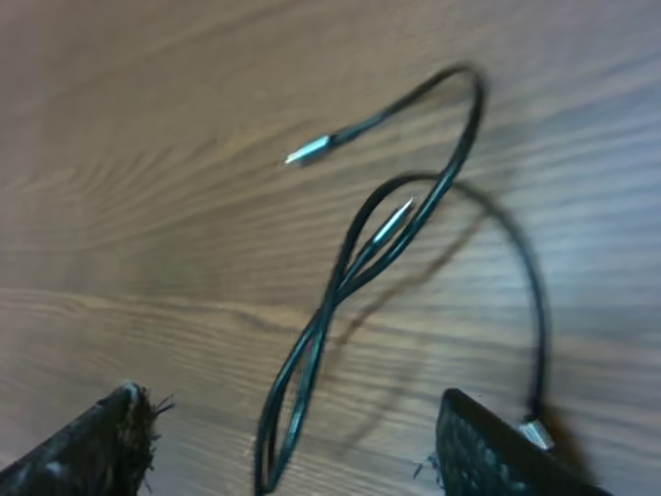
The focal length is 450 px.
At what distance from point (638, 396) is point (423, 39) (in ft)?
0.66

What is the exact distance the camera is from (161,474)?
12.52 inches

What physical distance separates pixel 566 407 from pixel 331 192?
162 millimetres

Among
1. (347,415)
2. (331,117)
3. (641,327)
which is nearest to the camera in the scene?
(641,327)

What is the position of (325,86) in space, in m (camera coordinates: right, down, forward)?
(-0.003, -0.102, 0.282)

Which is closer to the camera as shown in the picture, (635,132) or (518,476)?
(518,476)

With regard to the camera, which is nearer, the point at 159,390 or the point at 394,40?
the point at 394,40

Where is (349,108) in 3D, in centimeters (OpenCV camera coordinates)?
(1.1, -8.5, 27.2)

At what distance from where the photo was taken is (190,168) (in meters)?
0.34

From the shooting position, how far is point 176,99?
0.35 metres

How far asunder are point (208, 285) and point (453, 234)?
0.17m

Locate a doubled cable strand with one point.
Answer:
(338, 281)

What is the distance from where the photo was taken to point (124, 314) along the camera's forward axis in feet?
1.17

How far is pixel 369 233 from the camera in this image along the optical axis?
256mm

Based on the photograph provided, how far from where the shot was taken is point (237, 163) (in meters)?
0.31

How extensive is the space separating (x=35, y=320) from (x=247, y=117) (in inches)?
12.18

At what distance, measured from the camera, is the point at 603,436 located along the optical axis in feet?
0.64

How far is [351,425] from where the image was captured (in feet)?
0.82
